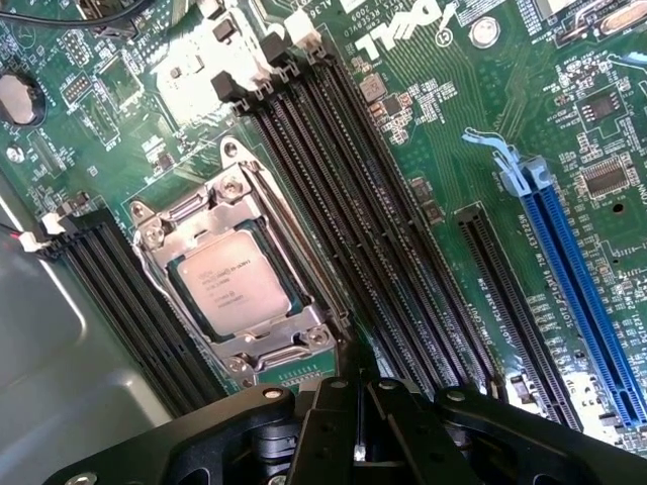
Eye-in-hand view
> What's the camera depth reading for the metal-framed socket located at [235, 192], in cm? Roughly is fine. Return JSON.
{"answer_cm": 15}
> I'd like the distance from the camera to the spot at [61, 112]. Report lengths in cm. Roughly is fine. Return JSON.
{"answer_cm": 17}
> From the camera, how far is the spot at [503, 422], in cm? Roughly is fine. Return JSON.
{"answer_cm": 9}
> From where this photo was taken, how far away is the cpu located at [238, 289], in cm? Roughly is fine. Return JSON.
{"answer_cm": 17}
> Where along the depth axis is the green motherboard located at [426, 112], counting from the camera, in cm? Roughly is fine. Return JSON.
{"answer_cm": 13}
